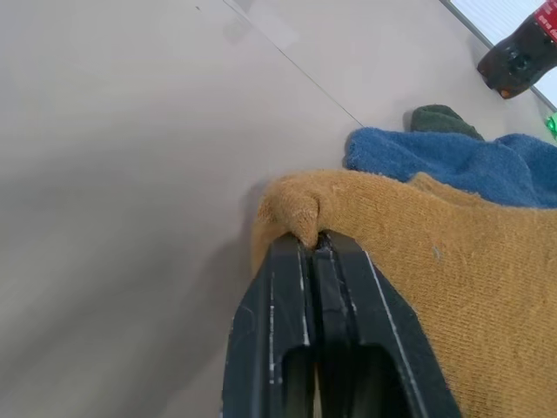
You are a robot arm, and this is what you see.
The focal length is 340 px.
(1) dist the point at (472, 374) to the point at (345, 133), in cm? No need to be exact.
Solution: 14 cm
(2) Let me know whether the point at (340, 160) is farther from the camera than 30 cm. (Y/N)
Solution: N
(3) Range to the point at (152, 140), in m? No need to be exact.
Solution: 0.13 m
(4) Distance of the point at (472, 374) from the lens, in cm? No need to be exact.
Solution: 9 cm
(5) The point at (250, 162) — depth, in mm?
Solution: 148 mm
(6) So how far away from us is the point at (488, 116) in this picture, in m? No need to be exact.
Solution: 0.34 m
